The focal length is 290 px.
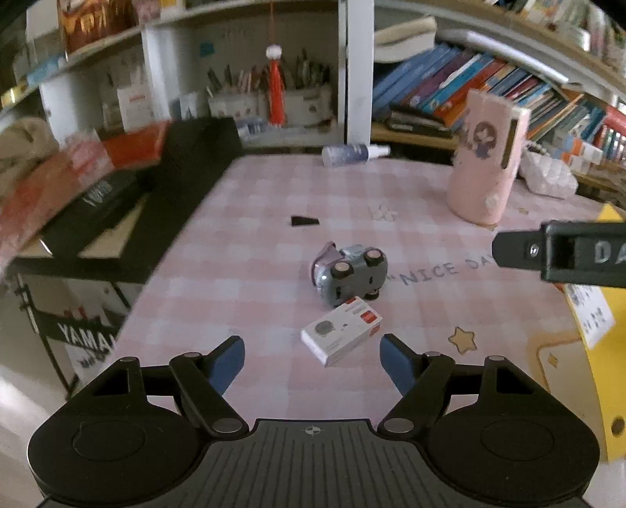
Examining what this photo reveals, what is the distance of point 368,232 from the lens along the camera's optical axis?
31.9 cm

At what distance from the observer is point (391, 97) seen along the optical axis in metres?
0.48

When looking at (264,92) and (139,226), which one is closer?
(139,226)

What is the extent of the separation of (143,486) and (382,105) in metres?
0.60

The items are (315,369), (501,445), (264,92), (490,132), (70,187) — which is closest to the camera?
(501,445)

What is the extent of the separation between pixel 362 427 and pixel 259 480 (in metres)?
0.03

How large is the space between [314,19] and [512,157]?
573 mm

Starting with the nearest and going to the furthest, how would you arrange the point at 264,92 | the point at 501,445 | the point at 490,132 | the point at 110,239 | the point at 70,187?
the point at 501,445, the point at 490,132, the point at 110,239, the point at 70,187, the point at 264,92

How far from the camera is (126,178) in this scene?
0.32m

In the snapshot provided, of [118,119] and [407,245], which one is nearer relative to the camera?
[407,245]

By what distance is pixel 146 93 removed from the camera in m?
0.49

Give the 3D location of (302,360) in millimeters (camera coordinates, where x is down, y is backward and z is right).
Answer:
(67, -208, -9)

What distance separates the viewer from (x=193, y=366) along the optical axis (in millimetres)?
88

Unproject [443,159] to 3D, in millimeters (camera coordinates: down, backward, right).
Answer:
(-213, -498, 249)

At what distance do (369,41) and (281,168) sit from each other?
257 mm

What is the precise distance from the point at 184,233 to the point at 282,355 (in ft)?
0.68

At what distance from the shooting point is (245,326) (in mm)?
230

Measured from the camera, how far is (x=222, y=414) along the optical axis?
0.209 ft

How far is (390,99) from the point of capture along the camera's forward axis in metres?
0.48

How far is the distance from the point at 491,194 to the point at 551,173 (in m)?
0.25

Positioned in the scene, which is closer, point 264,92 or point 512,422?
point 512,422

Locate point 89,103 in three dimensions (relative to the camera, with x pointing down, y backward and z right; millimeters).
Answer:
(-526, -602, -711)

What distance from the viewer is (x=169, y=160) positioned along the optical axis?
38.3 centimetres
